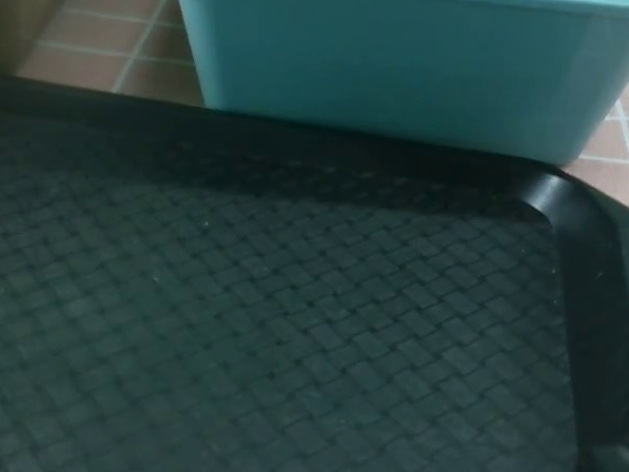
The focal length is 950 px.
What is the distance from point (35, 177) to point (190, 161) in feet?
0.196

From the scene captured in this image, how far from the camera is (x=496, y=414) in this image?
29.3cm

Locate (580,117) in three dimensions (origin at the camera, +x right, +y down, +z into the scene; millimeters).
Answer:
(111, -49, 396)

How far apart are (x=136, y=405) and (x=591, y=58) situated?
0.707ft

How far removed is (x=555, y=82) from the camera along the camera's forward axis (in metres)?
0.379

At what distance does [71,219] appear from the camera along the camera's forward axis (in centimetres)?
35.3

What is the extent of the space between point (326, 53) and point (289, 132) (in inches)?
1.50

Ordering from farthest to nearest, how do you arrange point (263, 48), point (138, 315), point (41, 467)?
point (263, 48)
point (138, 315)
point (41, 467)

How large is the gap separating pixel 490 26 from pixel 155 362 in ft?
0.572

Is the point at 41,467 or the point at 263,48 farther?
the point at 263,48

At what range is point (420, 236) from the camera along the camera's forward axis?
14.28 inches

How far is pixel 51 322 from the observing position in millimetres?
310

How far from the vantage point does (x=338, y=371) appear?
0.991ft

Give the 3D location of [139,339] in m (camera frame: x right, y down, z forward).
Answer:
(-0.056, 0.033, 0.307)

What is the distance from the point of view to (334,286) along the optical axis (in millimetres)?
335

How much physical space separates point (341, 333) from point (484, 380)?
0.049m

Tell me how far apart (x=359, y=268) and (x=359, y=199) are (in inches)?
1.71

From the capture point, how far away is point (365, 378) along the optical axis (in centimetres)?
30.0

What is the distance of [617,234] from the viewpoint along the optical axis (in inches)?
13.33

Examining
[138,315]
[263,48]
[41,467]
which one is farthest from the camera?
[263,48]

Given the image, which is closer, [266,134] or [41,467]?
[41,467]

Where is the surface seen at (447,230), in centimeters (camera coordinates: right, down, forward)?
(5.1, -0.2, 36.7)

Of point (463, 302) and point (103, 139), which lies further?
point (103, 139)
